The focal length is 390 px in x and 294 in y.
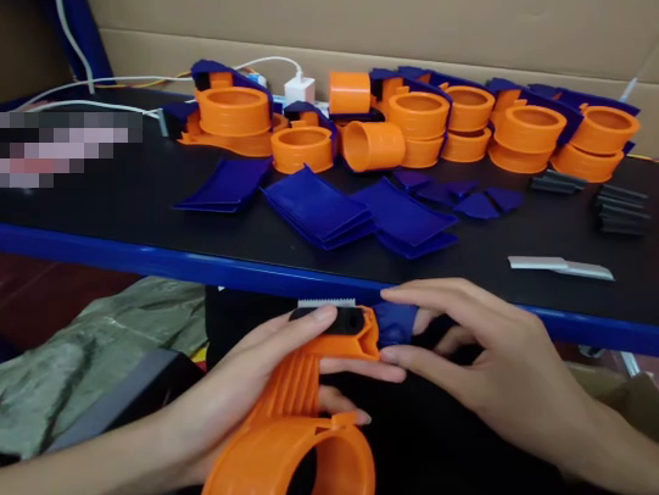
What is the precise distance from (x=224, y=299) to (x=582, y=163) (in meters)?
0.520

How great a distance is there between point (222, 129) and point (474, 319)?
0.352m

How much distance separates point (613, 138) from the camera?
43.0 cm

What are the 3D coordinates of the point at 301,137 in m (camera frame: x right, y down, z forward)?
(-0.037, -0.176, 0.463)

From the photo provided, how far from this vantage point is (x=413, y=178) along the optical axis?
0.420 meters

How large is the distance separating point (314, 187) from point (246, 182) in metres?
0.072

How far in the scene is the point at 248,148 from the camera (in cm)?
48.0

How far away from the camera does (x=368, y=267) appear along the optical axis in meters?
0.381

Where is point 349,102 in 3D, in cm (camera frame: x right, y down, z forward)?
(2.0, -21.6, 41.3)

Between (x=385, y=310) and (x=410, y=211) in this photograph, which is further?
(x=410, y=211)

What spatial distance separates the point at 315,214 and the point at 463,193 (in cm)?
16.8

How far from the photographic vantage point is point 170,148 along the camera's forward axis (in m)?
0.508

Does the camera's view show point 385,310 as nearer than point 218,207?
Yes

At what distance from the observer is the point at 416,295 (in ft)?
0.895

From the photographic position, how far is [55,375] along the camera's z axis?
0.701 metres

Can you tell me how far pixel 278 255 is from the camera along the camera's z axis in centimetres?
42.0

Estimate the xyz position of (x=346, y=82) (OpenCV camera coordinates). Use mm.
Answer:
(17, -247, 405)

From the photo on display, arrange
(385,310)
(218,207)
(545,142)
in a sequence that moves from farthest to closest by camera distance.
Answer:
1. (545,142)
2. (218,207)
3. (385,310)

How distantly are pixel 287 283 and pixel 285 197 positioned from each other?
0.398ft

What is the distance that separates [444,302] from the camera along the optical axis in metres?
0.260

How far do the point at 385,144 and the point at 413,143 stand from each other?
0.177 ft

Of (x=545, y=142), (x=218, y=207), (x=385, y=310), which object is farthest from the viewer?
(x=545, y=142)
